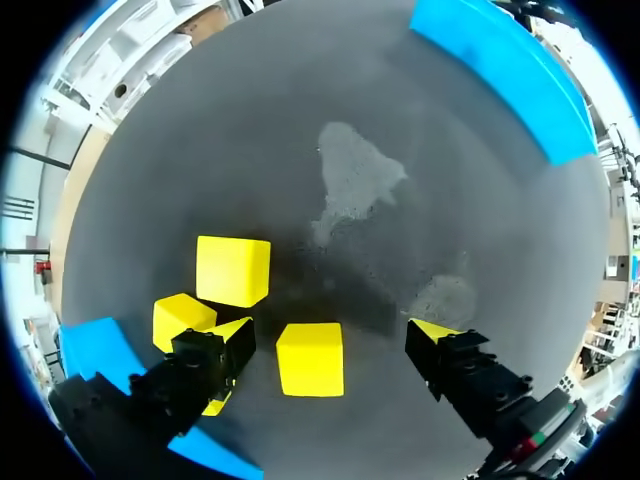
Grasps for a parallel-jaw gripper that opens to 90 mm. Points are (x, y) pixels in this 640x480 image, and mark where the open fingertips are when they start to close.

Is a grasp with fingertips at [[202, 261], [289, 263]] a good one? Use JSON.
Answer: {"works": true}

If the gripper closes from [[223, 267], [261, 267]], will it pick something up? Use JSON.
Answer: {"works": false, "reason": "too_narrow"}

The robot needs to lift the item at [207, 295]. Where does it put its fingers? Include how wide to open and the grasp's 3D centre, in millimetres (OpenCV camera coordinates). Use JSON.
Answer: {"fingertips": [[189, 263], [309, 267]], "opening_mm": 75, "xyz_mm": [-48, 12, 107]}

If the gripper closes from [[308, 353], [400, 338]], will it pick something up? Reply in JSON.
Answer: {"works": false, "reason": "finger_hits_object"}

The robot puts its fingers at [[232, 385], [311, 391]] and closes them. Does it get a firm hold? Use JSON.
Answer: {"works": false, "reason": "slips"}

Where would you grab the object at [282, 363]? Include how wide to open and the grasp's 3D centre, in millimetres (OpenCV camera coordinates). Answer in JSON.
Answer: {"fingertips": [[268, 349], [361, 350]], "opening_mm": 52, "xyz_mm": [-9, 59, 106]}

